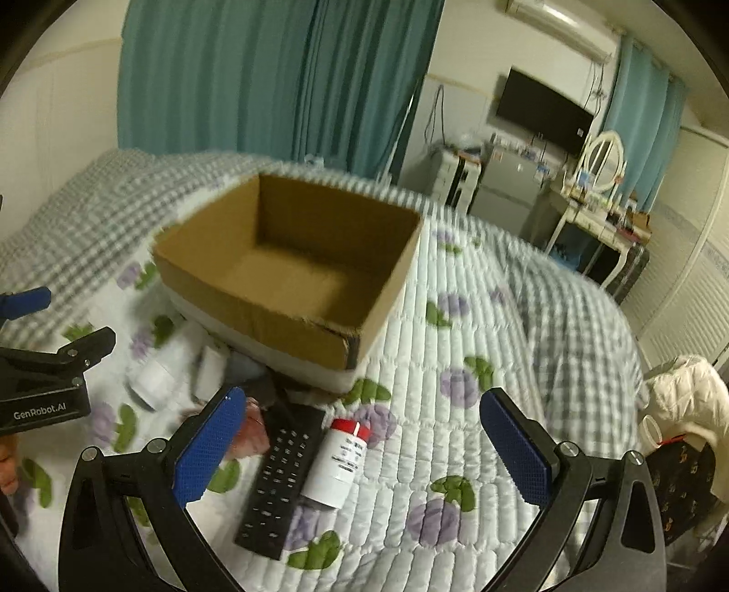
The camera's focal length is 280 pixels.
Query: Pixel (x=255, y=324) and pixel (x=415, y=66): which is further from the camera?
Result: It would be pixel (x=415, y=66).
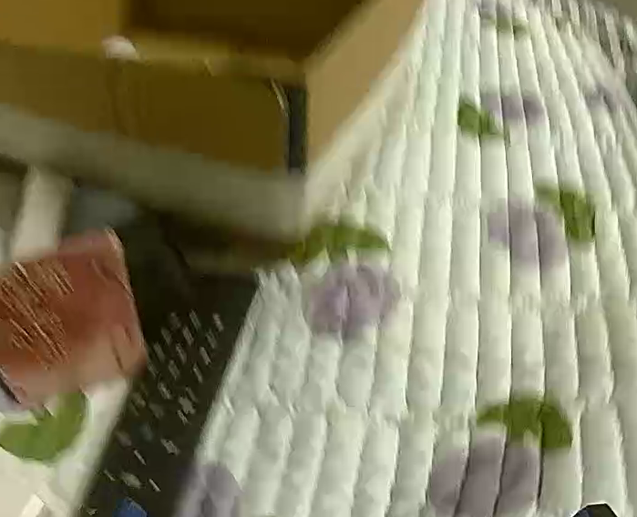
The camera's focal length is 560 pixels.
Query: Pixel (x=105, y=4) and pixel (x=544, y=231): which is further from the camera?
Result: It would be pixel (x=105, y=4).
